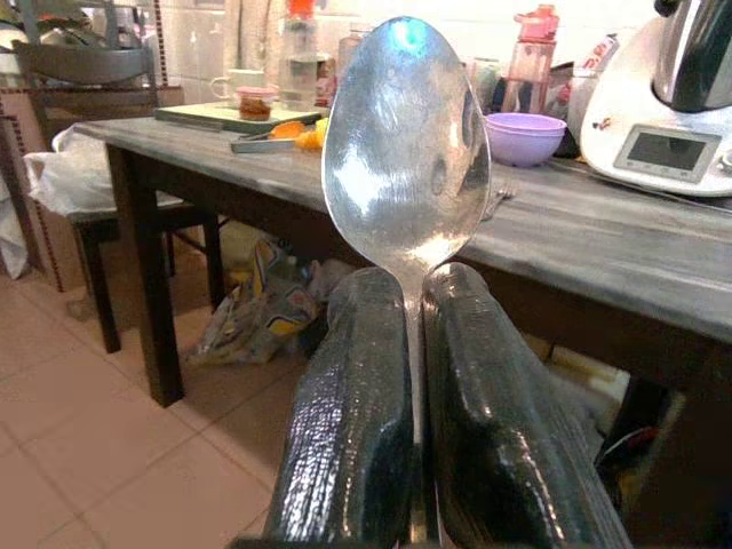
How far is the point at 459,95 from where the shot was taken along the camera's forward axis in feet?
0.377

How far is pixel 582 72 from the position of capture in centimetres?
92.4

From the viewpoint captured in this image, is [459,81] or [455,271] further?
[459,81]

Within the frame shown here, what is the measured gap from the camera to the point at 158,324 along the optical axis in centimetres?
107.1

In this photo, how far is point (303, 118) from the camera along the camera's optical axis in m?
1.023

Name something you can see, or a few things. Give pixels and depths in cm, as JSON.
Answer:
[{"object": "steel spoon", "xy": [405, 148], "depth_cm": 11.4}]

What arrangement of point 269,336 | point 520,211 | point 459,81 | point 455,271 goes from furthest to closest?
point 269,336 → point 520,211 → point 459,81 → point 455,271

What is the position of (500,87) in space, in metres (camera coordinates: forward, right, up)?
(1.032, 0.298, 0.404)

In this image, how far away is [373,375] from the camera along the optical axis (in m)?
0.062

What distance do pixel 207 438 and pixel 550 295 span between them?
3.038 feet

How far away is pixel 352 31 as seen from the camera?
1.199 m

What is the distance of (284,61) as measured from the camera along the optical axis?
1.087 metres

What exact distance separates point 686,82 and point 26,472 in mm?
1430

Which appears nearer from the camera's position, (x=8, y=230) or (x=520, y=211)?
(x=520, y=211)

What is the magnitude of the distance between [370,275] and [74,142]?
5.058ft

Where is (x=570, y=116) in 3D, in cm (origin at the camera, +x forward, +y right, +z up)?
(94.7, 41.6, 31.2)

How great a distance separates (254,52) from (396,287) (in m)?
1.533

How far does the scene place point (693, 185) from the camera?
2.154 ft
